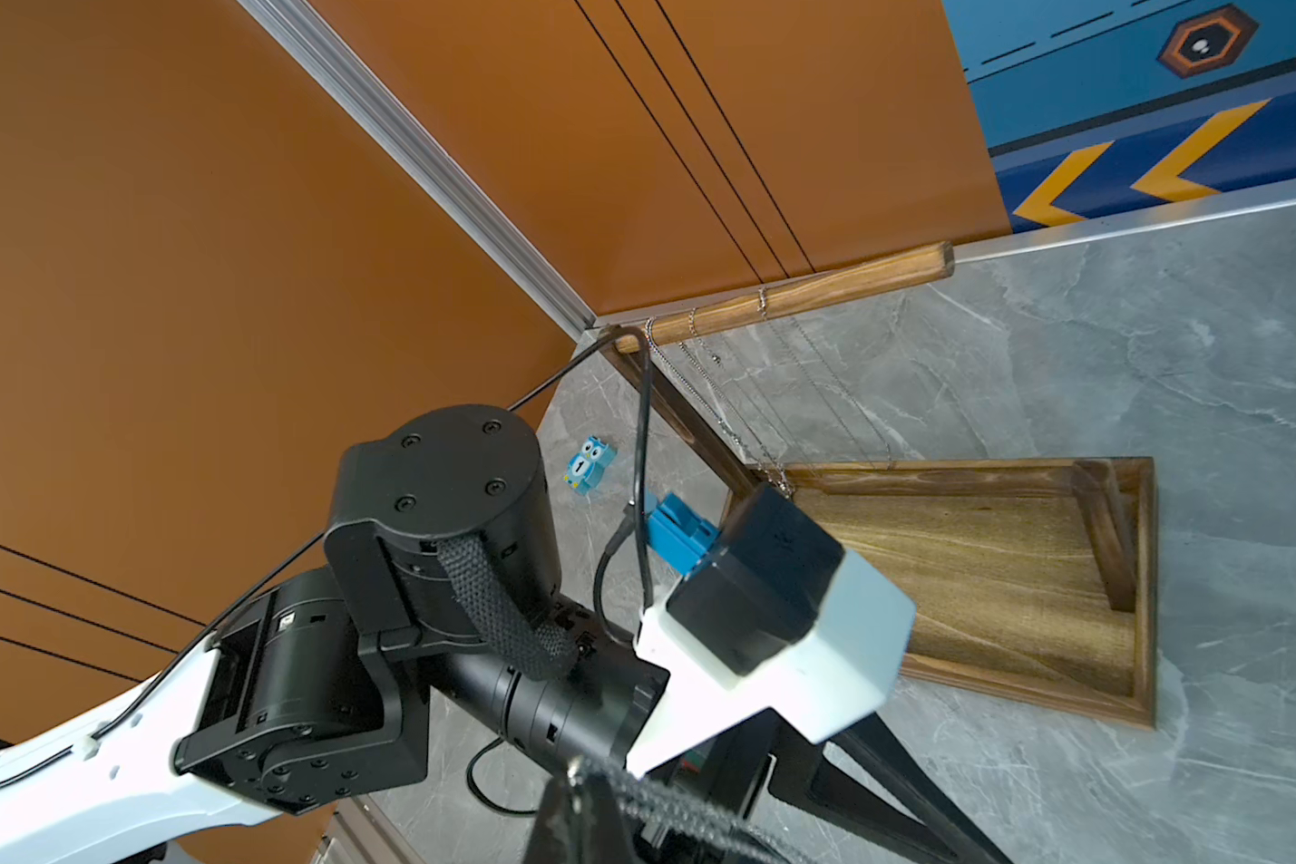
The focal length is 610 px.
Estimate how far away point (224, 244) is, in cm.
71.7
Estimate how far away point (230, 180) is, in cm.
72.1
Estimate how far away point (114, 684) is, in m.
0.666
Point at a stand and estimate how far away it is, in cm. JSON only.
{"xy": [1140, 587], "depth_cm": 35.4}
